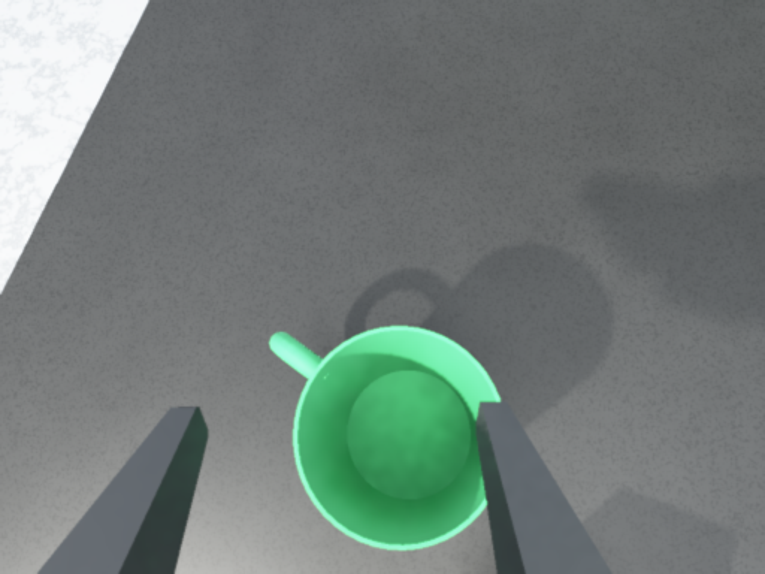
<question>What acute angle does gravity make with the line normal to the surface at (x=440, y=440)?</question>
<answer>roughly 0 deg</answer>
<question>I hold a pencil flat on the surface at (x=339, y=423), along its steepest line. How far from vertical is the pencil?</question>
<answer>roughly 6 deg</answer>
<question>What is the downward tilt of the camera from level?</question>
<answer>roughly 72 deg</answer>
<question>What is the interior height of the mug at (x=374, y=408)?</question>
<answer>roughly 77 millimetres</answer>
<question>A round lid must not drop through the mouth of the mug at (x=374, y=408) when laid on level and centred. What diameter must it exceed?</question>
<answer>roughly 77 millimetres</answer>
